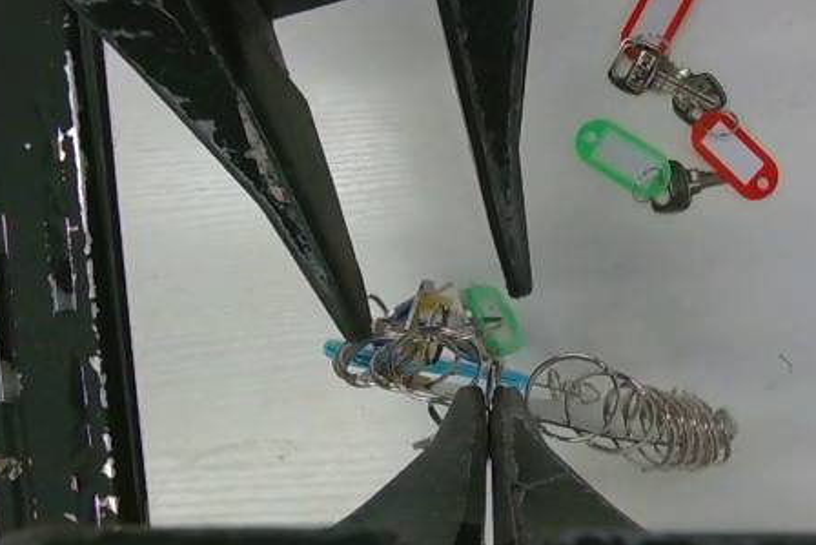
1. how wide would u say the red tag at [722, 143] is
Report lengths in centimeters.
about 2.4 cm
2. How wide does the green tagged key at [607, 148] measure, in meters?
about 0.023 m
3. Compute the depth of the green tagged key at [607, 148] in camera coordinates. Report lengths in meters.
about 0.334 m
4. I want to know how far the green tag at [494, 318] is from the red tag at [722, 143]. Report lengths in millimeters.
about 135 mm
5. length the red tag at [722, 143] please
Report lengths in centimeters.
about 4.9 cm
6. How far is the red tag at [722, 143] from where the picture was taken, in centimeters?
about 33.3 cm
